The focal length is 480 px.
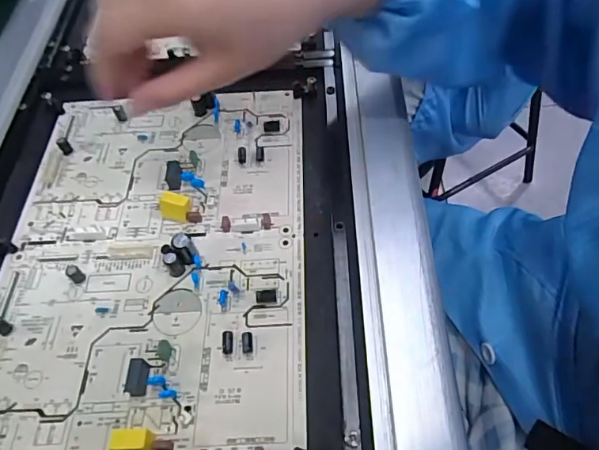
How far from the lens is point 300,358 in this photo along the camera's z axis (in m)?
0.283

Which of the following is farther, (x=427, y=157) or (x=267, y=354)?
(x=427, y=157)

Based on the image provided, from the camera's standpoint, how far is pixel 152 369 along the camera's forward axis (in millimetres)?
288

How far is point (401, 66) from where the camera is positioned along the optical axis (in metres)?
0.318

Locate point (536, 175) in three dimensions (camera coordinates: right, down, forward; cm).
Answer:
(60.4, -12.7, 119.4)

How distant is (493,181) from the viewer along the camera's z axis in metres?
1.220

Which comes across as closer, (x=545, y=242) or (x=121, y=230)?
(x=121, y=230)

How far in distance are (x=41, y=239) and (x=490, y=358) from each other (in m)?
0.389

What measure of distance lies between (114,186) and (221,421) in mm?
191

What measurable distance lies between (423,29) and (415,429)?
0.376m

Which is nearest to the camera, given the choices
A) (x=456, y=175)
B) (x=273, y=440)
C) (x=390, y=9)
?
(x=273, y=440)

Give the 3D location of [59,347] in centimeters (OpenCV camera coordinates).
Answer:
(-14.3, 7.3, 30.0)

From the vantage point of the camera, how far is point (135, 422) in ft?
0.894

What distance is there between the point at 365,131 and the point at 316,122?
4.4 centimetres

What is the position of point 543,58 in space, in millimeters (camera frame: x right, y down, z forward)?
(181, -124, 347)

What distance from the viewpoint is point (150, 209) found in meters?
0.350

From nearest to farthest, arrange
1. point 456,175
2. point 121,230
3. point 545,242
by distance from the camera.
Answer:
1. point 121,230
2. point 545,242
3. point 456,175

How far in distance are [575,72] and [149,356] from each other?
0.356 m

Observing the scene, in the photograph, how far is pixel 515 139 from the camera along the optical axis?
3.685 ft

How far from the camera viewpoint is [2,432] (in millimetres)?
276

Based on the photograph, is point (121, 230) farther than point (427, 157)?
No

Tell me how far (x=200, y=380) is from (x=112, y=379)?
0.051 m

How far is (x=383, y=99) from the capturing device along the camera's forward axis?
0.386 metres
